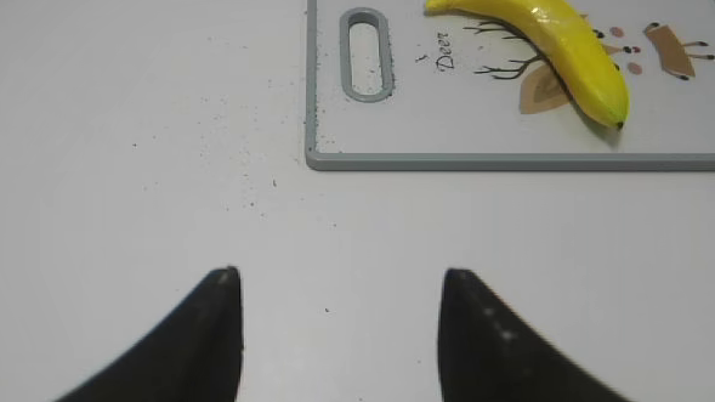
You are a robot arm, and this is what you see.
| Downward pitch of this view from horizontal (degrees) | 56 |
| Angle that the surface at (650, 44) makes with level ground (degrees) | 0 |
